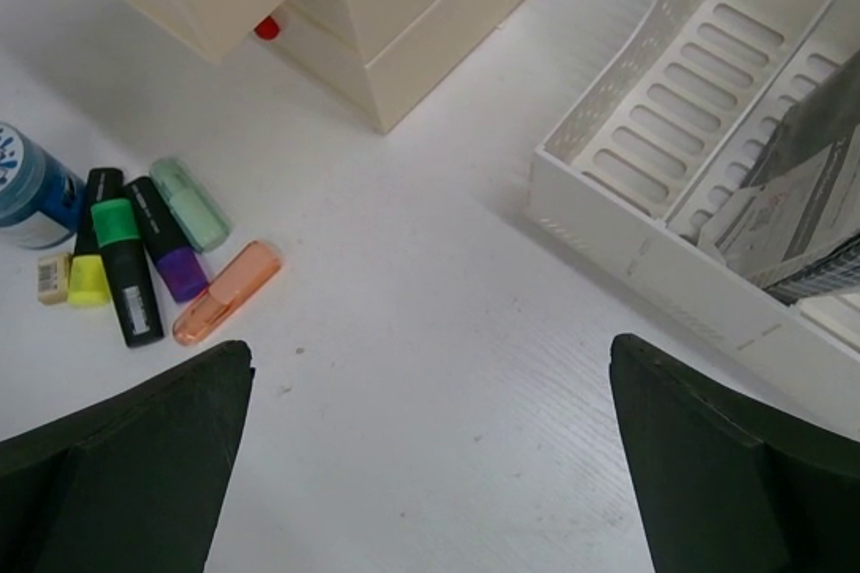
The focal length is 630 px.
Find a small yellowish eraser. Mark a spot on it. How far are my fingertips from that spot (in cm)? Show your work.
Where the fingertips would meet: at (429, 351), depth: about 14.9 cm
Small yellowish eraser: at (53, 266), depth: about 43.1 cm
Ahead = object depth - fingertip depth = 43.1 - 14.9 = 28.2 cm
Right of the fingertips: about -27.2 cm
Down from the fingertips: about -2.2 cm
Straight-line distance = sqrt(ahead^2 + right^2 + down^2) = sqrt(28.2^2 + (-27.2)^2 + (-2.2)^2) = 39.2 cm
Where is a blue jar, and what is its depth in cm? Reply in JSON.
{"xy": [2, 179], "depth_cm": 39.0}
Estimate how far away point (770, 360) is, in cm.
36.2
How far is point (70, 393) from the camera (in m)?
0.411
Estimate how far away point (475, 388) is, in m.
0.399
